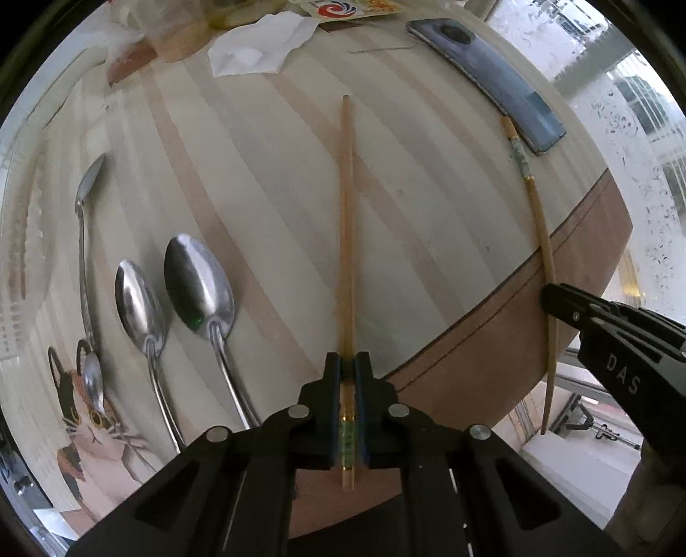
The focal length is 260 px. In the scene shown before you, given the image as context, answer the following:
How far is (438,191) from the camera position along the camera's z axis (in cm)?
13.3

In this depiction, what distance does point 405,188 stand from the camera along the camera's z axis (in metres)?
0.132

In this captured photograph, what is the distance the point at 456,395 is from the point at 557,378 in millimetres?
800

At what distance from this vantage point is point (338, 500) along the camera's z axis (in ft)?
0.406

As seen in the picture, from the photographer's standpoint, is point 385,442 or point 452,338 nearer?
point 385,442

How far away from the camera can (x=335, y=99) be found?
0.131 meters

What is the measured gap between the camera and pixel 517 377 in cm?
13.3

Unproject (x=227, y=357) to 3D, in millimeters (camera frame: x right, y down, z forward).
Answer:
(-62, 35, 123)

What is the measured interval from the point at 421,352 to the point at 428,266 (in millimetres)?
45

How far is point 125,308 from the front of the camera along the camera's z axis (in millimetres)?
104

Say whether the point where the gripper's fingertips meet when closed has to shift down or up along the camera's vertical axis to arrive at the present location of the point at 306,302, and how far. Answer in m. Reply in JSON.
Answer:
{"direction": "up", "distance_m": 0.029}

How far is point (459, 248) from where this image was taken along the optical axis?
133mm

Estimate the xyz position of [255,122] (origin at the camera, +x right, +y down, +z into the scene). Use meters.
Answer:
(-0.055, -0.101, 0.128)

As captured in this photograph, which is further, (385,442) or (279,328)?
(279,328)

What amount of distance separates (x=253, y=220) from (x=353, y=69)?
0.421ft

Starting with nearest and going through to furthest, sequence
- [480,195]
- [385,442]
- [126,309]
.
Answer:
[385,442]
[126,309]
[480,195]

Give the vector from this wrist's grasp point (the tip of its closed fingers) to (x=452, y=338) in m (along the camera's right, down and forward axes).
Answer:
(0.057, -0.009, 0.000)

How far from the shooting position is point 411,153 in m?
0.133

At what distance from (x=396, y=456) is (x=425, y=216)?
114 millimetres

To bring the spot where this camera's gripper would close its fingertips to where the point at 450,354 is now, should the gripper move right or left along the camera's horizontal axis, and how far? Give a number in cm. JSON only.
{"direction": "right", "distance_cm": 5.6}

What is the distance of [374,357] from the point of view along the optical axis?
12.8cm

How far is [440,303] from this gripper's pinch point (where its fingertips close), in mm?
56

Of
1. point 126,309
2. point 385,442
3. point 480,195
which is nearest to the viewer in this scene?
point 385,442

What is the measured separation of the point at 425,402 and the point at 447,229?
3.72 inches

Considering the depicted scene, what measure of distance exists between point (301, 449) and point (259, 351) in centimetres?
7.1

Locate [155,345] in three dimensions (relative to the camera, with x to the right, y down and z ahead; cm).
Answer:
(-10.8, 3.1, 11.8)

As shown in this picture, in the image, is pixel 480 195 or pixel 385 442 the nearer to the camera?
pixel 385 442
